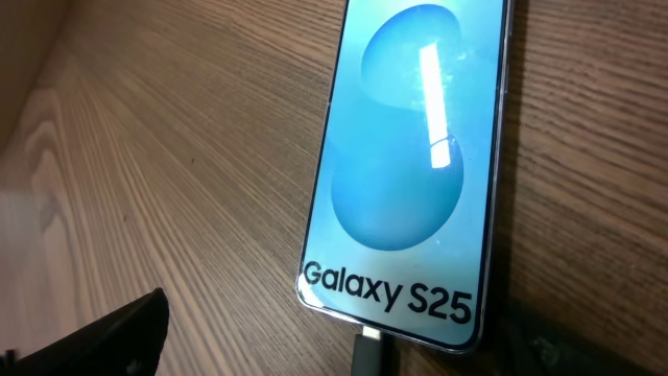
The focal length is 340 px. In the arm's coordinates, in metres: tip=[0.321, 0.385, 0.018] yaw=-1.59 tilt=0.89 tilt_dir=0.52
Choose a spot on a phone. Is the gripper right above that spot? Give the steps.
Phone: pixel (395, 262)
Spot straight below the gripper: (367, 308)
Offset right in the picture ~ 0.011 m
Offset up in the picture ~ 0.015 m
Picture right, in the arm's axes = (cos(yaw), sin(yaw)) = (cos(-1.59), sin(-1.59)) = (-0.019, -1.000)
Picture up, in the arm's axes = (-sin(yaw), cos(yaw)) = (1.000, -0.019)
Move = offset right * picture right + offset up * picture up = 0.011 * (-0.019, -1.000) + 0.015 * (1.000, -0.019) = (0.015, -0.011) m
Goal = tip + move = (0.321, 0.385) + (0.015, -0.011) = (0.336, 0.374) m
Distance to move = sqrt(0.015**2 + (-0.011)**2) = 0.019 m
Lined up (within 0.02 m)? 0.019 < 0.02, so yes
